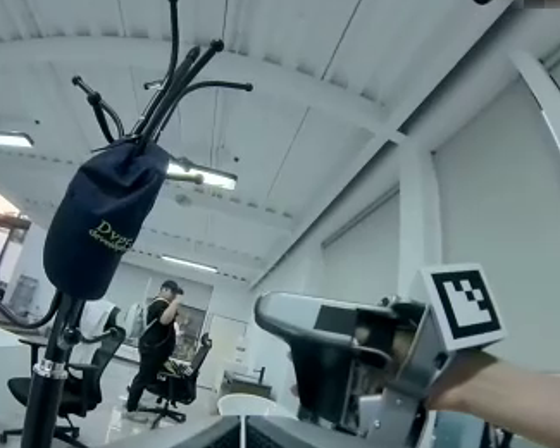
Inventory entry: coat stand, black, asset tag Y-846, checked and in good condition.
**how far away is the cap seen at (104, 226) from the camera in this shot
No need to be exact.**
The z-distance from the camera to the cap seen at (104, 226) is 0.3 metres.

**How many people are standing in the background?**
One person

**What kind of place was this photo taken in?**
It was taken indoors, in a bright office or workroom with white walls.

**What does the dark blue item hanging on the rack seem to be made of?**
Fabric

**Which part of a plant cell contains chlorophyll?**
The chloroplasts

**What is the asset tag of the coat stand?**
Y-846

